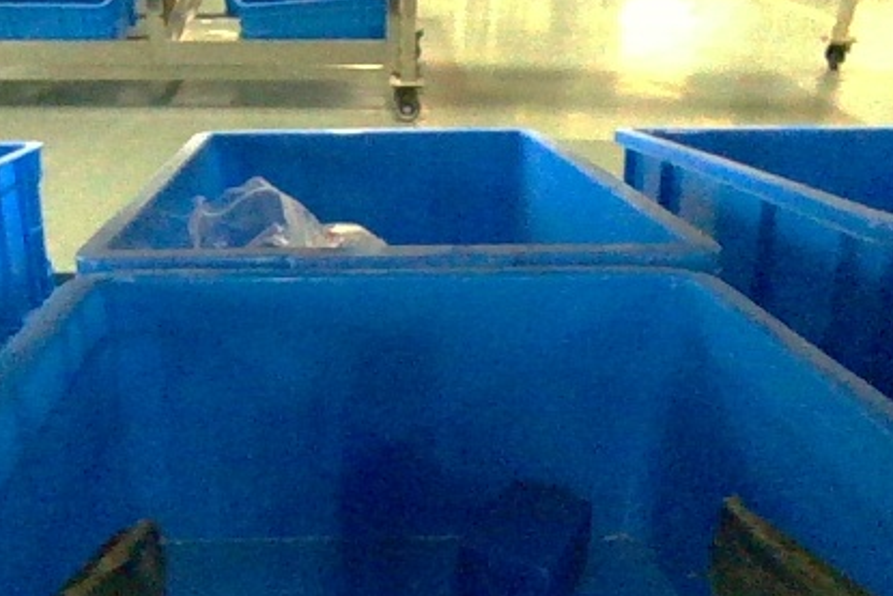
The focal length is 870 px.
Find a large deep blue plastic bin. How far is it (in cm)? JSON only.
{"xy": [564, 224], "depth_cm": 72.2}
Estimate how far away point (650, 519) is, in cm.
46.3
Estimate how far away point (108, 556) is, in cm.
9.0
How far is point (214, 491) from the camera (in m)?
0.474
